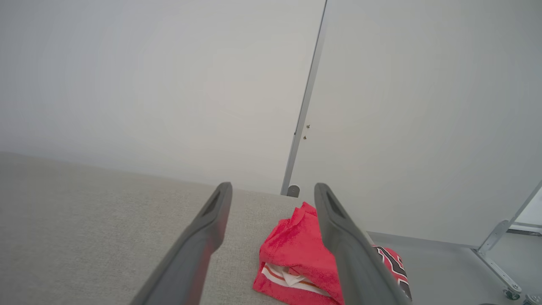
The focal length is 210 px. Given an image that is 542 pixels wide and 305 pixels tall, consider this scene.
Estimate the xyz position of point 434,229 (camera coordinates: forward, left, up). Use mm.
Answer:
(817, -664, -317)

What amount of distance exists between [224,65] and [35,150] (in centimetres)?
62.9

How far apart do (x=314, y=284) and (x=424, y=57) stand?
2.138 feet

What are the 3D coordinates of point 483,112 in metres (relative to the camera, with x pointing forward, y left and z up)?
(0.633, -0.680, 0.124)

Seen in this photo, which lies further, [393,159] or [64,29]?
[393,159]

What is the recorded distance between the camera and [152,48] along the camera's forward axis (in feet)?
1.674

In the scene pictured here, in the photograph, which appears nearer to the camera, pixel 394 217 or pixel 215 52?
pixel 215 52

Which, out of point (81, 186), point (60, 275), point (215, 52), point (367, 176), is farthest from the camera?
point (367, 176)

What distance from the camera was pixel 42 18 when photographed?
46.1cm

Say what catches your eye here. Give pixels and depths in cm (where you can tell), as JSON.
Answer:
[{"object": "garment", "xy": [297, 254], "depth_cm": 26.9}, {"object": "caster", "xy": [512, 295]}, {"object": "white panel", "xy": [423, 126], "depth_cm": 65.5}]

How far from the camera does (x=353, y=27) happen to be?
0.531 metres

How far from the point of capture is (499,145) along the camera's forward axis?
678 mm

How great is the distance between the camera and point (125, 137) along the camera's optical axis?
1.973 feet

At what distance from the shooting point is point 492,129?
2.150 ft

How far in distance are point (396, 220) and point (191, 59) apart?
0.899m

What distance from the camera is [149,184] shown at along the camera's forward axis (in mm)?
418

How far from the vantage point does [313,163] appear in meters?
0.700

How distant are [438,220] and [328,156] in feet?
1.794
